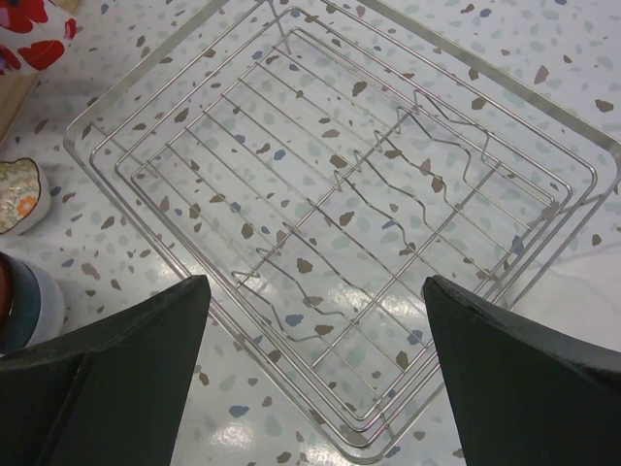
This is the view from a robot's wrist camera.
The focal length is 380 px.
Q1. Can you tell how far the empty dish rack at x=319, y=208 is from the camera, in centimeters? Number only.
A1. 42.4

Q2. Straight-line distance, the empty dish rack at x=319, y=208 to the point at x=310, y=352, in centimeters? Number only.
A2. 15.4

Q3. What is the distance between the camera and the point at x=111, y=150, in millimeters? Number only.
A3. 491

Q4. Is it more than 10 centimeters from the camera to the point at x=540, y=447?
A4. No.

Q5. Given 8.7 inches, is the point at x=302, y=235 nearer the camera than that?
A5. No.

